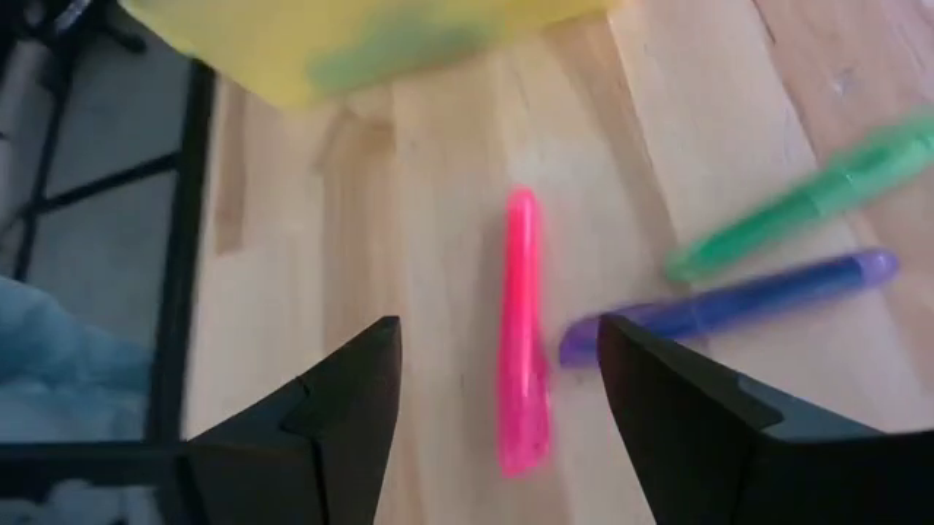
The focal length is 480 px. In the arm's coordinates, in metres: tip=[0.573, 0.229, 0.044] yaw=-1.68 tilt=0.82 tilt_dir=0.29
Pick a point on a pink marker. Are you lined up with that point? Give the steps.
Pink marker: at (521, 328)
Spot straight below the gripper: (551, 368)
Error right in the picture ≈ -0.006 m
Error up in the picture ≈ 0.012 m
Picture right, in the arm's axes = (cos(yaw), sin(yaw)) = (cos(-1.68), sin(-1.68)) = (-0.109, -0.994)
Picture up, in the arm's axes = (-sin(yaw), cos(yaw)) = (0.994, -0.109)
Move = error right * picture right + error up * picture up = -0.006 * (-0.109, -0.994) + 0.012 * (0.994, -0.109) = (0.013, 0.005) m
Goal = tip + move = (0.573, 0.229) + (0.013, 0.005) = (0.586, 0.234) m
Distance to move = sqrt(0.013^2 + 0.005^2) = 0.014 m
Lined up (within 0.02 m)? 0.014 < 0.02, so yes
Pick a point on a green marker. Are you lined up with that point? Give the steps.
Green marker: at (803, 197)
Spot straight below the gripper: (551, 368)
Error right in the picture ≈ 0.076 m
Error up in the picture ≈ 0.044 m
Picture right, in the arm's axes = (cos(yaw), sin(yaw)) = (cos(-1.68), sin(-1.68)) = (-0.109, -0.994)
Picture up, in the arm's axes = (-sin(yaw), cos(yaw)) = (0.994, -0.109)
Move = error right * picture right + error up * picture up = 0.076 * (-0.109, -0.994) + 0.044 * (0.994, -0.109) = (0.035, -0.080) m
Goal = tip + move = (0.573, 0.229) + (0.035, -0.080) = (0.608, 0.149) m
Distance to move = sqrt(0.035^2 + (-0.080)^2) = 0.087 m
Lined up (within 0.02 m)? 0.087 >= 0.02, so no
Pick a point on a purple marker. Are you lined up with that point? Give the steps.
Purple marker: at (730, 304)
Spot straight below the gripper: (551, 368)
Error right in the picture ≈ 0.052 m
Error up in the picture ≈ 0.015 m
Picture right, in the arm's axes = (cos(yaw), sin(yaw)) = (cos(-1.68), sin(-1.68)) = (-0.109, -0.994)
Picture up, in the arm's axes = (-sin(yaw), cos(yaw)) = (0.994, -0.109)
Move = error right * picture right + error up * picture up = 0.052 * (-0.109, -0.994) + 0.015 * (0.994, -0.109) = (0.009, -0.053) m
Goal = tip + move = (0.573, 0.229) + (0.009, -0.053) = (0.582, 0.176) m
Distance to move = sqrt(0.009^2 + (-0.053)^2) = 0.054 m
Lined up (within 0.02 m)? 0.054 >= 0.02, so no
